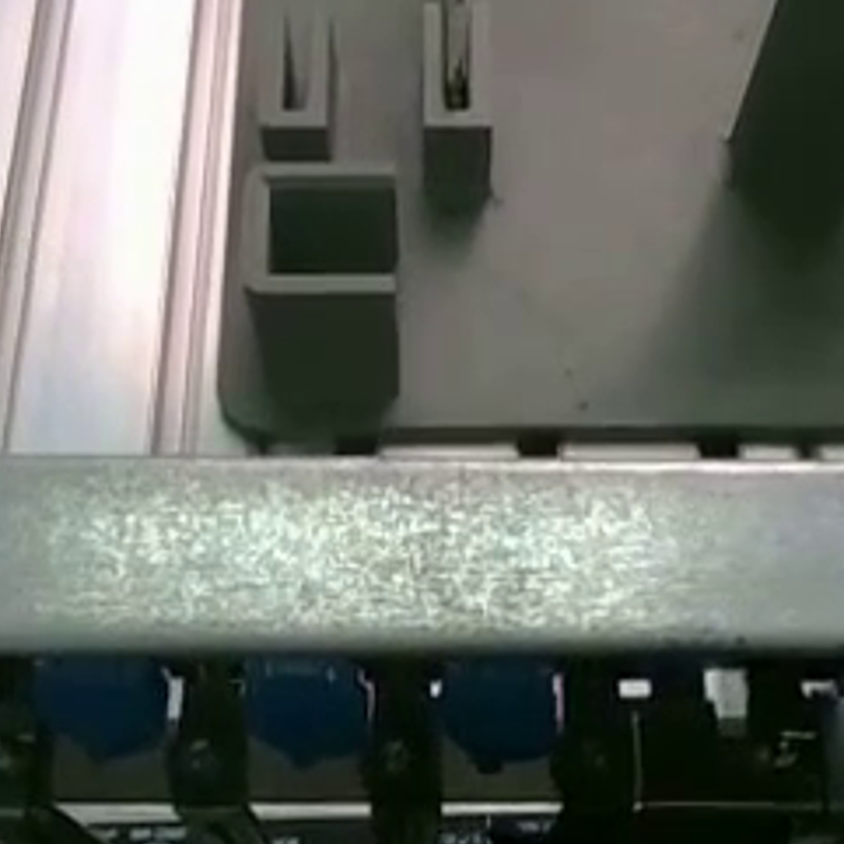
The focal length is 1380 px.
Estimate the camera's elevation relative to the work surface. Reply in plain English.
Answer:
The camera is at 10.8 inches.
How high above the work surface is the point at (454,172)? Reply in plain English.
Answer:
It's 0.6 inches up.
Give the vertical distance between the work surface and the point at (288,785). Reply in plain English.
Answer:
Its height is 5.1 inches.
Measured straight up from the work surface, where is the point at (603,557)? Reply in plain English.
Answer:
Its height is 6.8 inches.
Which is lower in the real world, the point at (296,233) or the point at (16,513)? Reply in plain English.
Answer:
It's the point at (296,233).
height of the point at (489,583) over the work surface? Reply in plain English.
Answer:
Its height is 6.8 inches.
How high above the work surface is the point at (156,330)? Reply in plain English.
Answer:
Its height is 0.0 inches.
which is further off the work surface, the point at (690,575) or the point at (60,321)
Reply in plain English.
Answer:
The point at (690,575) is higher.
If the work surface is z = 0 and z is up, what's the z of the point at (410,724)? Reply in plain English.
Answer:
Its height is 5.3 inches.
